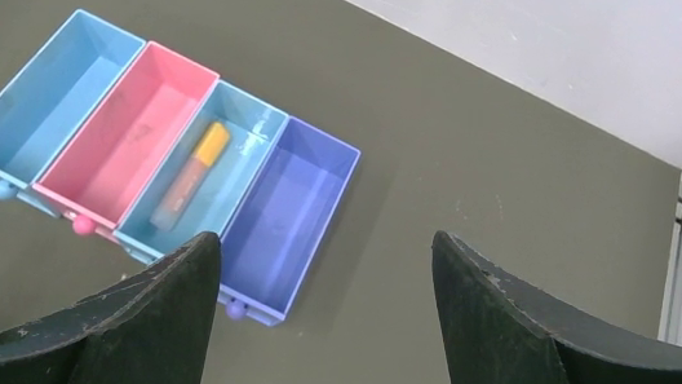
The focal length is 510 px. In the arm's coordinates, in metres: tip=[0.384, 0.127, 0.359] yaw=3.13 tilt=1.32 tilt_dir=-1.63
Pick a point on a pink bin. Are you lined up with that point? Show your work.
Pink bin: pixel (98, 176)
Spot straight below the gripper: (255, 356)
Error right in the image ≈ -0.161 m
Error up in the image ≈ 0.157 m
Image right, in the arm's axes = (cos(yaw), sin(yaw)) = (cos(3.13), sin(3.13)) = (-1.000, 0.012)
Image up, in the arm's axes = (-sin(yaw), cos(yaw)) = (-0.012, -1.000)
Move = error right × image right + error up × image up = -0.161 × (-1.000, 0.012) + 0.157 × (-0.012, -1.000) = (0.159, -0.159) m
New position = tip + move = (0.384, 0.127) + (0.159, -0.159) = (0.543, -0.032) m
Length of the move = √(0.159² + (-0.159)²) = 0.225 m
Lined up (within 0.02 m)? 0.225 ≥ 0.02, so no
